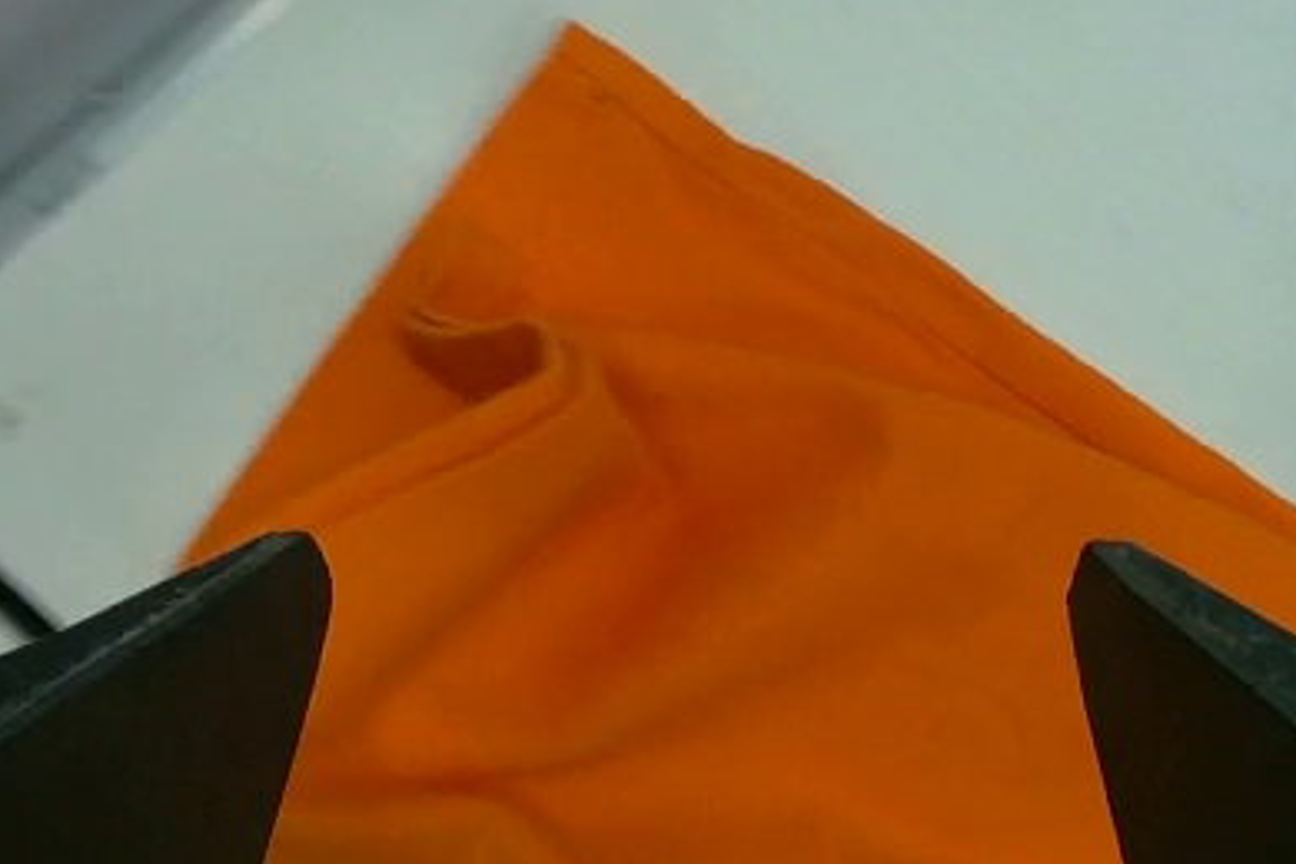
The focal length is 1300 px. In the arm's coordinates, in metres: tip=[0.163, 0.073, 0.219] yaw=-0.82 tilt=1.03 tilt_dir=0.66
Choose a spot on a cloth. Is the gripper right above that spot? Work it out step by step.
Cloth: at (706, 506)
Going straight down, the gripper lands at: (618, 580)
Gap right in the image ≈ 0.024 m
Gap up in the image ≈ 0.020 m
Image right, in the arm's axes = (cos(yaw), sin(yaw)) = (cos(-0.82), sin(-0.82)) = (0.682, -0.731)
Image up, in the arm's axes = (-sin(yaw), cos(yaw)) = (0.731, 0.682)
Move = gap right · image right + gap up · image up = 0.024 · (0.682, -0.731) + 0.020 · (0.731, 0.682) = (0.031, -0.004) m
Target = tip + move = (0.163, 0.073) + (0.031, -0.004) = (0.194, 0.069) m
Distance to move = √(0.031² + (-0.004)²) = 0.031 m
Lined up (within 0.02 m)? 0.031 ≥ 0.02, so no
